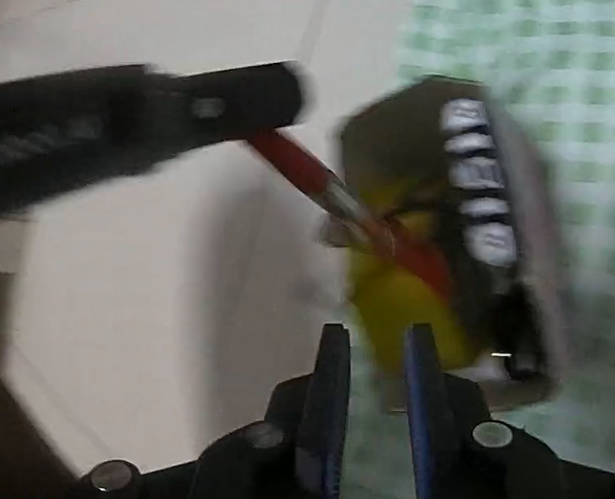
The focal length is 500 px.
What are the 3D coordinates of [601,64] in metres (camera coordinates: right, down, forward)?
(0.190, -0.120, 0.267)

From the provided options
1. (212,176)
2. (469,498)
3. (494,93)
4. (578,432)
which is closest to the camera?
(469,498)

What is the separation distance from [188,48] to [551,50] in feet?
1.264

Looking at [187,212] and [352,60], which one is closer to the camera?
[352,60]

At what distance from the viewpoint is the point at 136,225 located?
52.2 cm

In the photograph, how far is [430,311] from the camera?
0.725 feet

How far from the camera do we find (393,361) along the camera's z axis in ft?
0.767

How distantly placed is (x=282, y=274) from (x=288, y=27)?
22.9cm

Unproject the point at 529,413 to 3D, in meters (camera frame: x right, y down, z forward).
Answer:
(0.133, 0.104, 0.272)

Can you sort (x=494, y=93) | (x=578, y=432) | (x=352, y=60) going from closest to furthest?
(x=578, y=432) < (x=494, y=93) < (x=352, y=60)

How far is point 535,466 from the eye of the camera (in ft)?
0.215

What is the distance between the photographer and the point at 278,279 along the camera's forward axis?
0.403 m

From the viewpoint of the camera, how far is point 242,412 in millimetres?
413

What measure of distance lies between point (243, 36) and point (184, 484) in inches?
18.32

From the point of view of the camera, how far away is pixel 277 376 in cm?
39.4

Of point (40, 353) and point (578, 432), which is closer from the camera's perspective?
point (578, 432)

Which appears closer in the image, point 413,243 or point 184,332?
point 413,243

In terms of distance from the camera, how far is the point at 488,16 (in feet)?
1.031

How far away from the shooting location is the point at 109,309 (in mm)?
539

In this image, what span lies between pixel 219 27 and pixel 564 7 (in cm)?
34.8

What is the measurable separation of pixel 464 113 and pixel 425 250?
6.5 cm

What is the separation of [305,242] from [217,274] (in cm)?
9.8

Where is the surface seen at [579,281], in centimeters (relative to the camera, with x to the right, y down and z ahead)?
(16.2, 2.1, 26.6)
